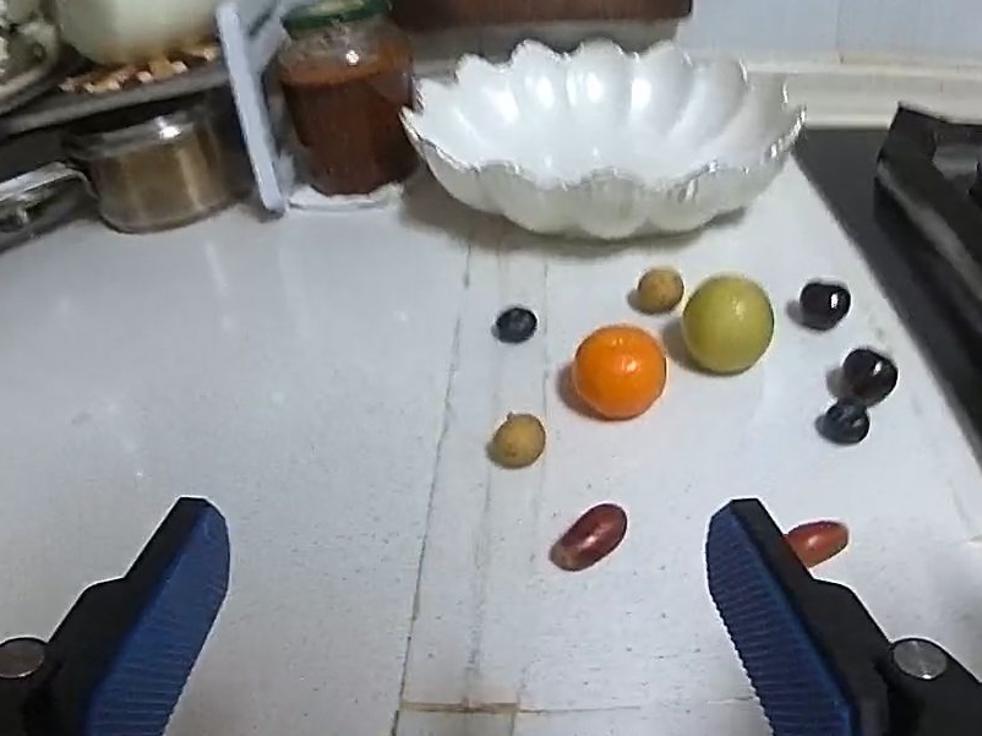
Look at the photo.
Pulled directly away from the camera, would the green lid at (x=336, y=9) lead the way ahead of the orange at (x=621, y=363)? Yes.
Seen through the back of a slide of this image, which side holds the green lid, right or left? Right.
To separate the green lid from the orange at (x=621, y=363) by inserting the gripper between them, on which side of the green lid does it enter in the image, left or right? Right.
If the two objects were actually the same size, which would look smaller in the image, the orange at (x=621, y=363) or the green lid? The green lid.
